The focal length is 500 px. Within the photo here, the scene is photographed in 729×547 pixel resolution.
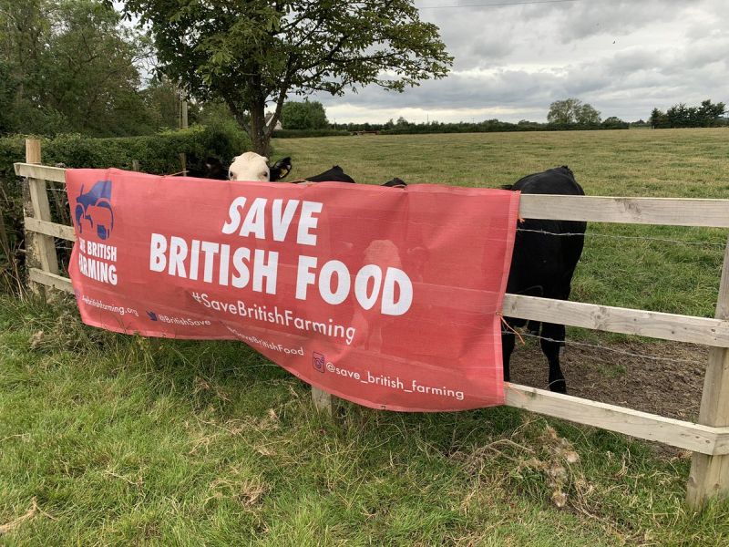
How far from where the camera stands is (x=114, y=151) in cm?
959

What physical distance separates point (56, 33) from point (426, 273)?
98.9 ft

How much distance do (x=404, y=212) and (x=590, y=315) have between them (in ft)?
3.30

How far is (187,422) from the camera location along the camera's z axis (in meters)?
3.05

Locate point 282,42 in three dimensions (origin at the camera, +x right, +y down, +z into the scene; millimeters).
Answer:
(-1236, -3462, 7539)

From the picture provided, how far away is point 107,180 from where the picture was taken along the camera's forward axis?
3.73 metres

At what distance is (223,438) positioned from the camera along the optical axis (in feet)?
9.52

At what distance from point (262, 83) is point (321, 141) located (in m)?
42.5

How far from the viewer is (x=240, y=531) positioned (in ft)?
7.47

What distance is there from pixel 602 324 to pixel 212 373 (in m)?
2.54

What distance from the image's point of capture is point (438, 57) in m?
8.96

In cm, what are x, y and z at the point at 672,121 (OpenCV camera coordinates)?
(3444, -1699, 5634)

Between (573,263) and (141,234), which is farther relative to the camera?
(573,263)

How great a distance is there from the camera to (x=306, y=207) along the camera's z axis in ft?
9.21

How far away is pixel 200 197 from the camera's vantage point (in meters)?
3.19

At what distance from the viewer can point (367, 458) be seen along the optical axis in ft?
8.92

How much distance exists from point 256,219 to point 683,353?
11.5ft

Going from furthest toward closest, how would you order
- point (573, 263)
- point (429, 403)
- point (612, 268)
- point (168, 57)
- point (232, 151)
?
point (232, 151) → point (168, 57) → point (612, 268) → point (573, 263) → point (429, 403)

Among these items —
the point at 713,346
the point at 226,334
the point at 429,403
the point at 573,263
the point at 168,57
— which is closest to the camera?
the point at 713,346

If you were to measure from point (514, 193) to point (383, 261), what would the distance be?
72 centimetres

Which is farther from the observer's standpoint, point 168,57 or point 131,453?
point 168,57

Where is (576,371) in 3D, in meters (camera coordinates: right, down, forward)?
(1.61, 0.74, 3.81)

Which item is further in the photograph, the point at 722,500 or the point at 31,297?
the point at 31,297
